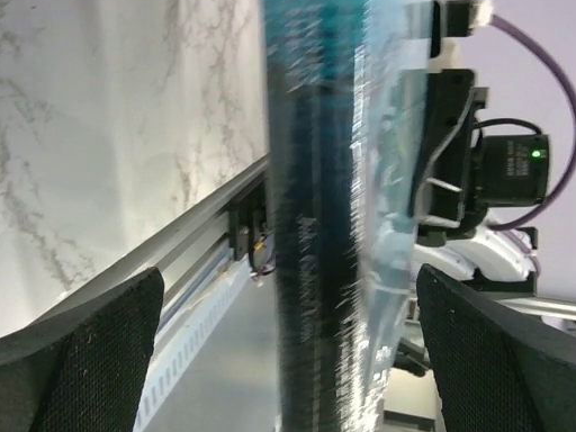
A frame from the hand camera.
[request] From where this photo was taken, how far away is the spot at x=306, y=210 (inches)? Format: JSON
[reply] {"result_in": 4.4}
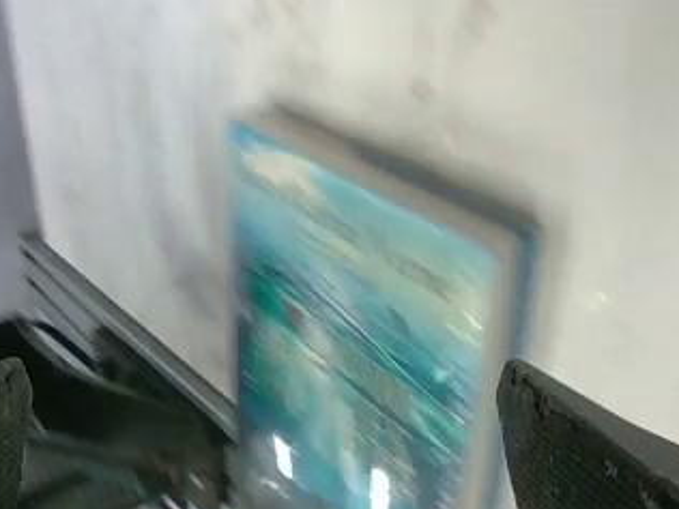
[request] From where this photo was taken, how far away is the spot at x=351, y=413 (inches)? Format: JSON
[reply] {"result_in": 12.5}
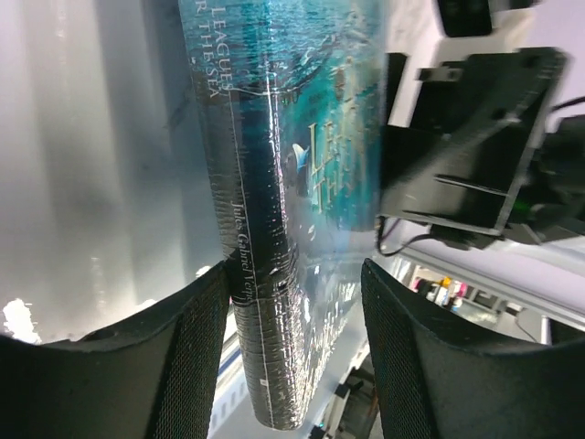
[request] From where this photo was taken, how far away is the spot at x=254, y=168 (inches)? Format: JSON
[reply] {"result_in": 4.4}
